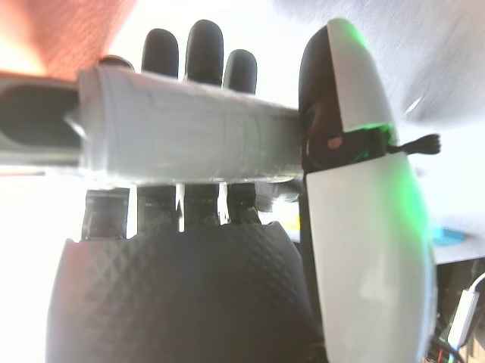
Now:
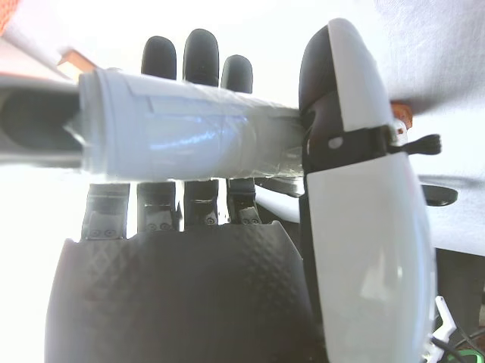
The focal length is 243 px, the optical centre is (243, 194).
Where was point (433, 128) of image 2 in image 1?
hidden
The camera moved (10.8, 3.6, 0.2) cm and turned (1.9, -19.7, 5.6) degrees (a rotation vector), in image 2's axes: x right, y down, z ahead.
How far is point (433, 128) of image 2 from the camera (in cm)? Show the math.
Same point in image 1: hidden, so can't triangulate
Estimated depth ≈ 18.4 cm
